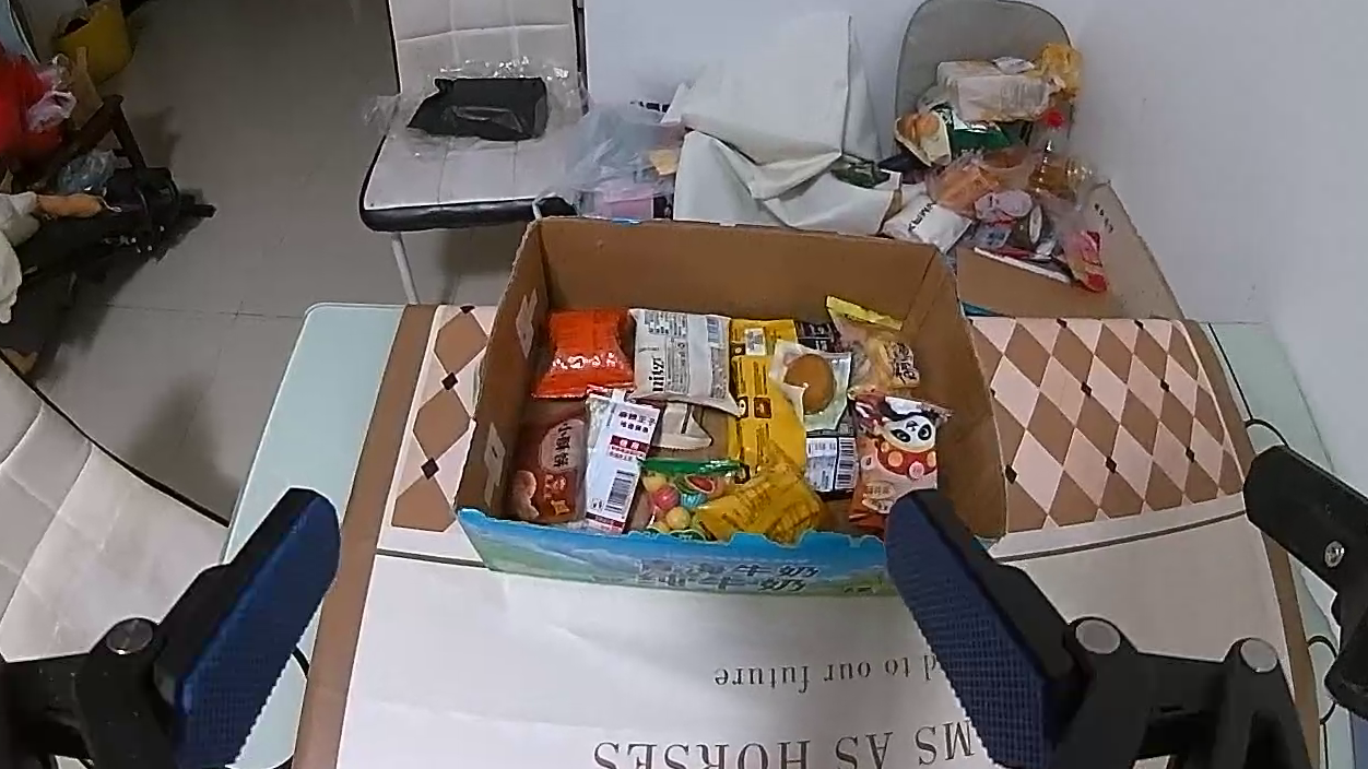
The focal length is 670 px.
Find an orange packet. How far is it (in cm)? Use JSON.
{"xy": [589, 358], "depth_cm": 49.5}
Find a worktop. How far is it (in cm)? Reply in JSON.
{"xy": [1118, 397], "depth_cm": 49.9}
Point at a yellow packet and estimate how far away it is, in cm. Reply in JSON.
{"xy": [764, 402], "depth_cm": 47.2}
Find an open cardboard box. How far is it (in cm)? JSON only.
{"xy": [715, 260], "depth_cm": 51.7}
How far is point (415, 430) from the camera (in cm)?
50.9
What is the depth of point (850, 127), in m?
1.08
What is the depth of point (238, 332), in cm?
146.4
